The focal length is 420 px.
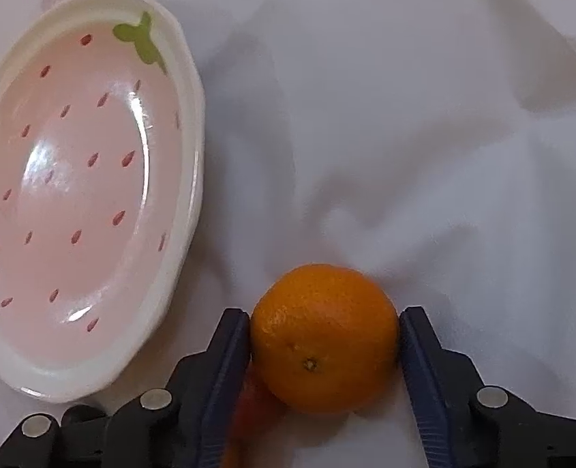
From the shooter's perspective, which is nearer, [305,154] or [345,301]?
[345,301]

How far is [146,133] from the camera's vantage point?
17.8cm

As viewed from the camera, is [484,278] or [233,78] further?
[233,78]

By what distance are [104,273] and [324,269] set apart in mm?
113

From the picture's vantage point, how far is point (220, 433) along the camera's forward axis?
3.21 inches

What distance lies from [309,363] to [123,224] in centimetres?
11.4

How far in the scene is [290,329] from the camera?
0.108 metres

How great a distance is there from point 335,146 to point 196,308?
7.9cm

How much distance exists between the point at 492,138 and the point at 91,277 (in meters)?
0.177

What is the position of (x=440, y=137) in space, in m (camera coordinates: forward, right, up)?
(0.124, 0.048, 0.030)

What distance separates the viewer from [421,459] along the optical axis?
0.110m

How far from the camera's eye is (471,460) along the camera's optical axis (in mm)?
62

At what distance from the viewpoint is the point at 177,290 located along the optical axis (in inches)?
6.29

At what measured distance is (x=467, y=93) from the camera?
0.121 metres

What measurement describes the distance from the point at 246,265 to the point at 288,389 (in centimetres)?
5.1

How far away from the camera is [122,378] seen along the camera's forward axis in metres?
0.168

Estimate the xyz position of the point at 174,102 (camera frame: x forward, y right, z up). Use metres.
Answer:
(0.160, -0.047, 0.052)

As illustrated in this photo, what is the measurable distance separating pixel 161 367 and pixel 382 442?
9.2 cm

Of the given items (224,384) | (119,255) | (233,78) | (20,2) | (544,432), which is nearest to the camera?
(544,432)

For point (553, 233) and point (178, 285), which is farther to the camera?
point (178, 285)

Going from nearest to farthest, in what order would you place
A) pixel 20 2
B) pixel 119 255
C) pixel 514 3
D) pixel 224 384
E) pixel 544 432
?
pixel 544 432 < pixel 224 384 < pixel 514 3 < pixel 119 255 < pixel 20 2

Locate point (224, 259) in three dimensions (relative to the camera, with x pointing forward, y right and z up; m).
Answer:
(0.152, -0.023, -0.009)

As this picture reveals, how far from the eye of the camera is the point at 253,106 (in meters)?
0.150
